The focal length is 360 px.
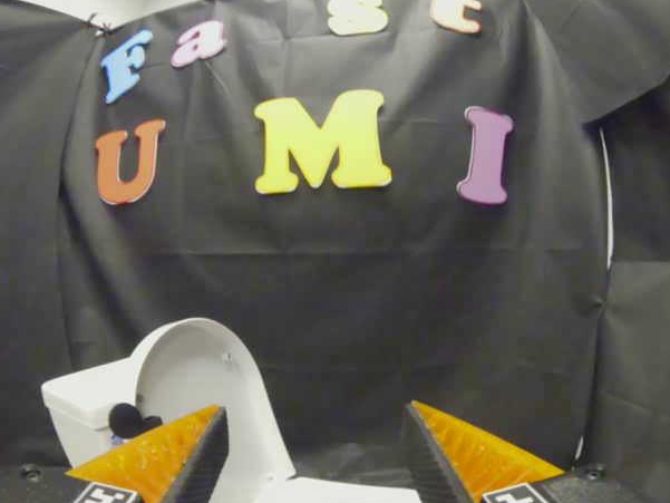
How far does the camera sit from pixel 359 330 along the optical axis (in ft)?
3.405

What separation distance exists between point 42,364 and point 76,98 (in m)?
1.196

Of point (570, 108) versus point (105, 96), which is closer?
point (570, 108)

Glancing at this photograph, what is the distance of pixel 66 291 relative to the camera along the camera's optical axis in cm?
106.6

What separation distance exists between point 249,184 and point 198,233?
24.1 centimetres

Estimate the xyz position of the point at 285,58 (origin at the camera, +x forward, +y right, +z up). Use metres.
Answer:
(1.014, -0.153, 0.734)

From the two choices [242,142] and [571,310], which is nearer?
[571,310]

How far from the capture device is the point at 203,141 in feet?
3.485

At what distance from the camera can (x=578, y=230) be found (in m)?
0.802

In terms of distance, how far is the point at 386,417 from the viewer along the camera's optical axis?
103.9cm

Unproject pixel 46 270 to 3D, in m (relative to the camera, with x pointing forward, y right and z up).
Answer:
(0.984, -1.042, -0.059)

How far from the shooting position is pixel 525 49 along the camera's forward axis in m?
0.861

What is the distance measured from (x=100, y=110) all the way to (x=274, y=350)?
1.245 m

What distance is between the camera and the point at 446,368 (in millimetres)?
1007

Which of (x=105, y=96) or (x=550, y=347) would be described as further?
(x=105, y=96)

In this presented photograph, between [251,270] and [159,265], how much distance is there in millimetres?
341

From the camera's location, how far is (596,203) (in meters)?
0.754

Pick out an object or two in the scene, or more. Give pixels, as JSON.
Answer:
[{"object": "white tank", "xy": [84, 410]}]
